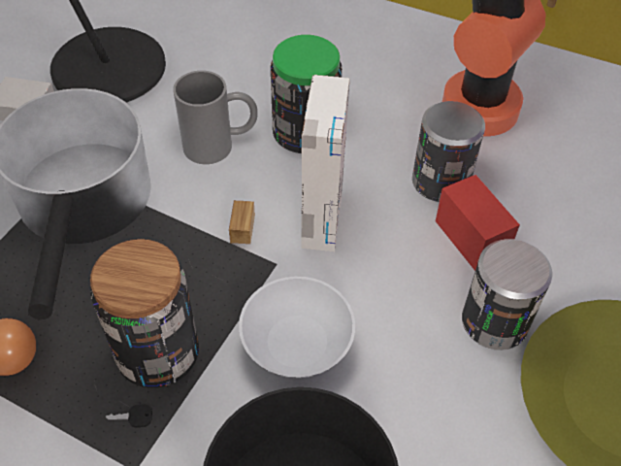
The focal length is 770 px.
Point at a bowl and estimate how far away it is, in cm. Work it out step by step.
Pixel: (297, 326)
Edges: (239, 327), (354, 327)
Size in pixels = 354 − 239 = 115 px
Real size ≈ 12.2 cm
Depth = focal length × real size / size in pixels = 770 × 12.2 / 115 = 81.7 cm
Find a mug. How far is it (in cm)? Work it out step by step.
Pixel: (209, 118)
Edges: (210, 72), (224, 157)
Size in pixels = √((224 − 210)² + (157 − 72)²) = 86 px
Real size ≈ 11.1 cm
Depth = focal length × real size / size in pixels = 770 × 11.1 / 86 = 99.4 cm
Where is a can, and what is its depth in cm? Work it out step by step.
Pixel: (506, 293)
Edges: (471, 283), (540, 306)
Size in pixels = √((540 − 471)² + (306 − 283)²) = 73 px
Real size ≈ 7.1 cm
Depth = focal length × real size / size in pixels = 770 × 7.1 / 73 = 74.9 cm
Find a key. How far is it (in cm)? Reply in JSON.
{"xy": [135, 416], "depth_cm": 78.6}
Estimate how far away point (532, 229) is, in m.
0.95
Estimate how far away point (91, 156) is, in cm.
100.4
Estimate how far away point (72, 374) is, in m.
0.82
